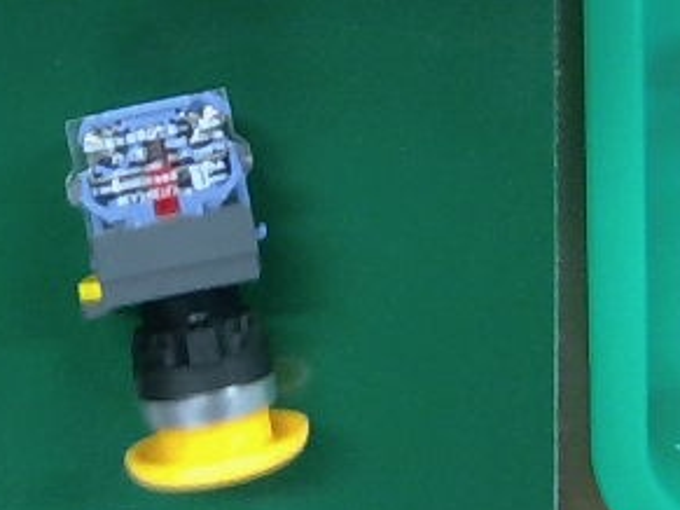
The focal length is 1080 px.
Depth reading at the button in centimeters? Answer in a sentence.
I'd estimate 21.1 cm.
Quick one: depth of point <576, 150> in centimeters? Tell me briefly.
28.5 cm from the camera.
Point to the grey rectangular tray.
I'd need a view that shows the grey rectangular tray, and this one doesn't.
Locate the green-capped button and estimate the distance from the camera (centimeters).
I don't see a green-capped button.
